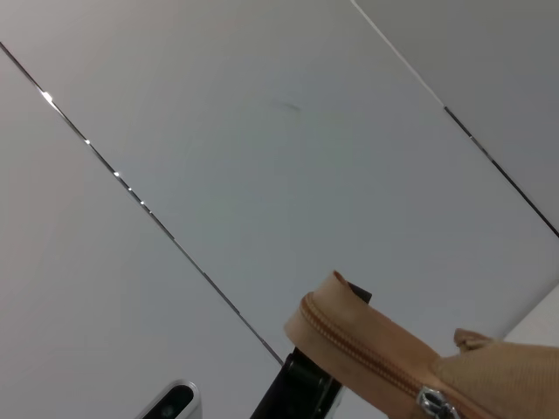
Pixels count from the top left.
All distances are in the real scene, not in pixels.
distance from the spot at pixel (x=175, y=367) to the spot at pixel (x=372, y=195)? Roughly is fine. Approximately 342 millimetres
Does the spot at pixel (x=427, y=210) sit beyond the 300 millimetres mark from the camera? Yes
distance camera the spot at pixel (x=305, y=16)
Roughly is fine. Approximately 725 millimetres
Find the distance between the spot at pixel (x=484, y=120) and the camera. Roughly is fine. Approximately 719 millimetres
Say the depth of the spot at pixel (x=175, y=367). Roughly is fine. Approximately 676 millimetres
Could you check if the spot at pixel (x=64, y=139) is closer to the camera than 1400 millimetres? Yes
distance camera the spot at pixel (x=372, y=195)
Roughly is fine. Approximately 717 millimetres
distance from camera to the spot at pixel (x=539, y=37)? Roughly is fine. Approximately 650 millimetres
